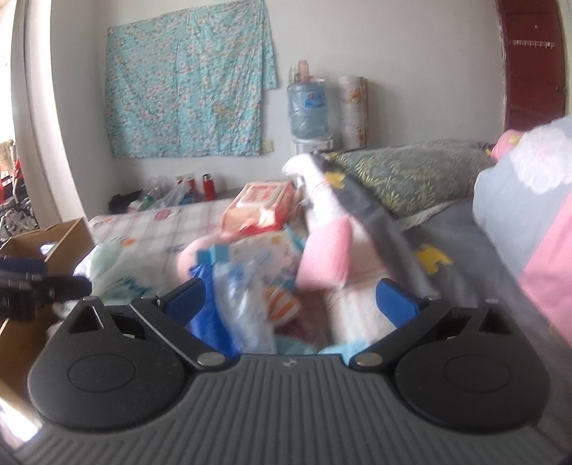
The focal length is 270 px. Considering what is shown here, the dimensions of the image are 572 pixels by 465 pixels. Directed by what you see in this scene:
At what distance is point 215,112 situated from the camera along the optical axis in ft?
5.485

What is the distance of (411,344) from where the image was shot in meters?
0.062

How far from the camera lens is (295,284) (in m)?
0.353

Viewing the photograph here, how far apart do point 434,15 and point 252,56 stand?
173.3 cm

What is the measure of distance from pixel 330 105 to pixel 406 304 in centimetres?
191.8

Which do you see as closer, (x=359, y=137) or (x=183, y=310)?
(x=183, y=310)

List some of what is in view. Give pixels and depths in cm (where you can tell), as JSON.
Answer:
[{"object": "pink towel", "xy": [323, 256]}, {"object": "blue tissue pack", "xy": [228, 304], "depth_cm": 27.6}]

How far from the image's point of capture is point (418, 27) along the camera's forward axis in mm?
1626

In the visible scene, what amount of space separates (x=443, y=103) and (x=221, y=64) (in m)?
1.881

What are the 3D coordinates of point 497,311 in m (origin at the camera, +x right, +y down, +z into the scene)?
(0.072, 0.030, 0.069)

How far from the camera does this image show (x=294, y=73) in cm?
164.5

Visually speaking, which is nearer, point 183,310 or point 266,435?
point 266,435

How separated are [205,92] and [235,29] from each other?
1.679ft

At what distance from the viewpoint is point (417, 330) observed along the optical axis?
68 millimetres

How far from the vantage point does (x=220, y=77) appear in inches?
62.26

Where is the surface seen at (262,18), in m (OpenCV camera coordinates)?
(-0.207, -1.453, 1.455)

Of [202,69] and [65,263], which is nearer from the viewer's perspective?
[65,263]

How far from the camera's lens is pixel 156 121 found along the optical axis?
161.0 centimetres
